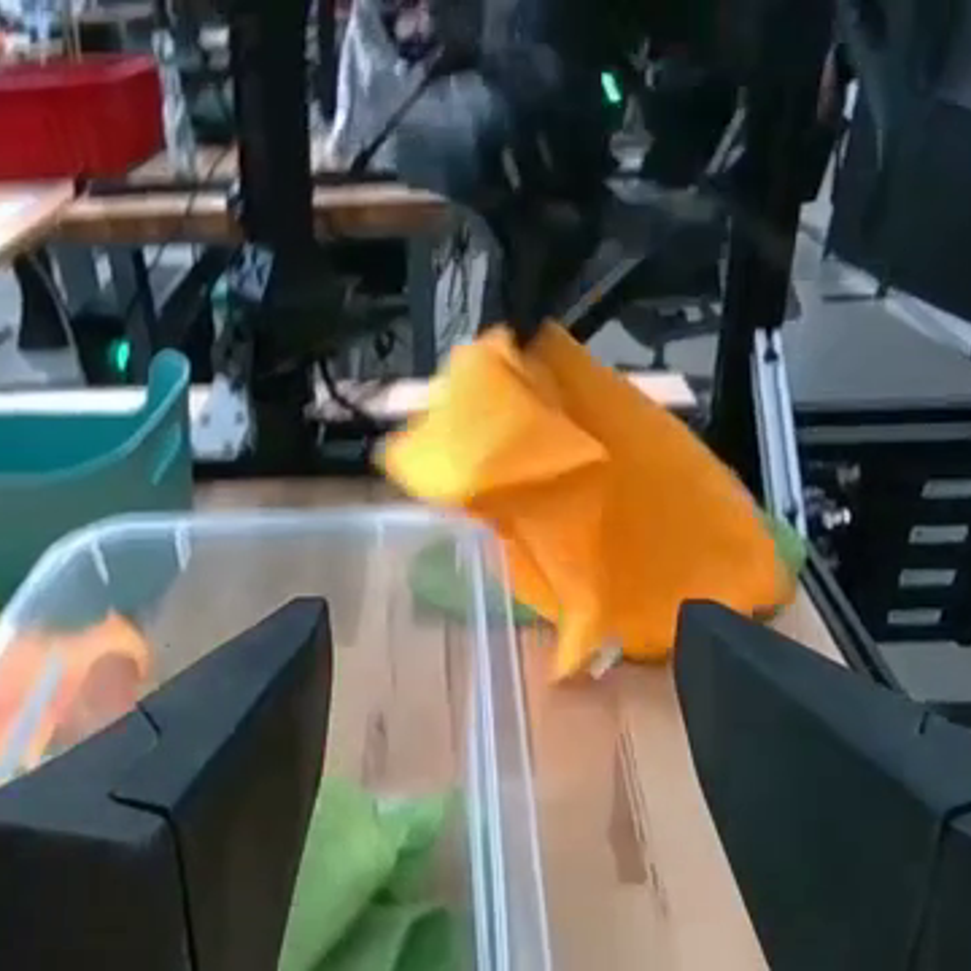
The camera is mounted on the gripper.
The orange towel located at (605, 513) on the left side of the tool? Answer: Nope.
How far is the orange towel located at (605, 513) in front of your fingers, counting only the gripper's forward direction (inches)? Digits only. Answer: 14.9
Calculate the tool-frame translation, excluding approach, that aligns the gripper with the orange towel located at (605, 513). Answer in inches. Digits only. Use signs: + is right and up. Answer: (3.5, -5.1)
